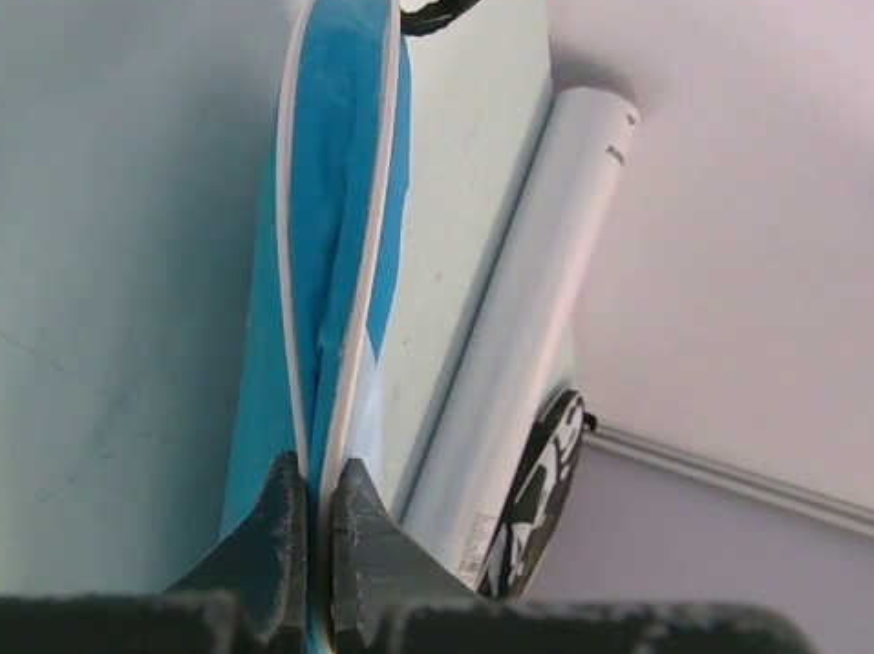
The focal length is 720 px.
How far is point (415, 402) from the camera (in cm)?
49.9
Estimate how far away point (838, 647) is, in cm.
83.8
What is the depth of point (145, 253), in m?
0.25
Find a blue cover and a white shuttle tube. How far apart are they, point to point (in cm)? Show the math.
Blue cover: pixel (346, 130), depth ≈ 14.6 cm
White shuttle tube: pixel (500, 384), depth ≈ 51.2 cm
Offset across the image ≈ 12.6 cm
Depth offset = 51.2 − 14.6 = 36.6 cm
Straight-line distance = √(offset across the image² + depth offset²) = √(12.6² + 36.6²) = 38.7 cm
